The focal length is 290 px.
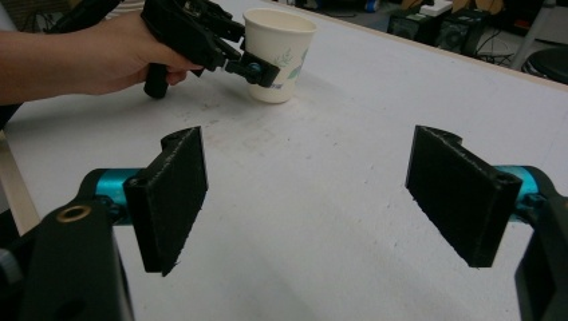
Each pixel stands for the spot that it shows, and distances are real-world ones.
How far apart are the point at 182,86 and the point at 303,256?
0.876ft

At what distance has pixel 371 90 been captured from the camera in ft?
1.15

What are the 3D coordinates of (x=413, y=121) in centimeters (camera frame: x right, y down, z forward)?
(13.6, -4.2, 30.2)

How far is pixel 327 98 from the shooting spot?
33.6 centimetres

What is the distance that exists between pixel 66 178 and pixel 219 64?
163 mm

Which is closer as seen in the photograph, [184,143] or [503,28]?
[184,143]

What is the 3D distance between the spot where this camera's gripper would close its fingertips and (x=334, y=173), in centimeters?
13.9

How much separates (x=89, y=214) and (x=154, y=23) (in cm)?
24.1

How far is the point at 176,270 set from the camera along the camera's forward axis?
18.3cm

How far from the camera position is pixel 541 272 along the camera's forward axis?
0.06 m

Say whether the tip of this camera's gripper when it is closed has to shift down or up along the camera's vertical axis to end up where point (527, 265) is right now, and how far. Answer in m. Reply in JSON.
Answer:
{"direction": "down", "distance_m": 0.017}

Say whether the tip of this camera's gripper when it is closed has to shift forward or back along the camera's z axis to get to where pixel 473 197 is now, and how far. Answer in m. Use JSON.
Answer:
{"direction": "back", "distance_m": 0.032}

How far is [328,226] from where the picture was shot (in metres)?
0.21

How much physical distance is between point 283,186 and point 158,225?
6.46 inches

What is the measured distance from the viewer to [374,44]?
45.4 centimetres

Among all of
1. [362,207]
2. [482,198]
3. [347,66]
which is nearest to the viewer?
[482,198]

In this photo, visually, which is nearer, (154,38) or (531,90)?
(154,38)

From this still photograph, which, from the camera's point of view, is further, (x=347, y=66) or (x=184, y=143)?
(x=347, y=66)

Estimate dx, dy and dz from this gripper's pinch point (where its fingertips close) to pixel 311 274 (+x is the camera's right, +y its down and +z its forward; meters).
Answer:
(0.009, 0.063, 0.069)

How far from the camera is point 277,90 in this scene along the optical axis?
0.31 metres

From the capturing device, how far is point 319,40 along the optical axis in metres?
0.47

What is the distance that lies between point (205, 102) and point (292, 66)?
10.8cm

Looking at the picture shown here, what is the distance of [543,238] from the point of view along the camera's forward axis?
65 mm

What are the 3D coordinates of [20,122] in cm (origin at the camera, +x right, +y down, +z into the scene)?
(-27.7, -4.1, 30.5)

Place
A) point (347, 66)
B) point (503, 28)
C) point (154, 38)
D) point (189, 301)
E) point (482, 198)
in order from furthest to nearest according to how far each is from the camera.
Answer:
1. point (503, 28)
2. point (347, 66)
3. point (154, 38)
4. point (189, 301)
5. point (482, 198)

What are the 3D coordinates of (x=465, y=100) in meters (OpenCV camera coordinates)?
(0.209, -0.069, 0.330)

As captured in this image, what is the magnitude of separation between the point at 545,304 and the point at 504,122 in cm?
30.5
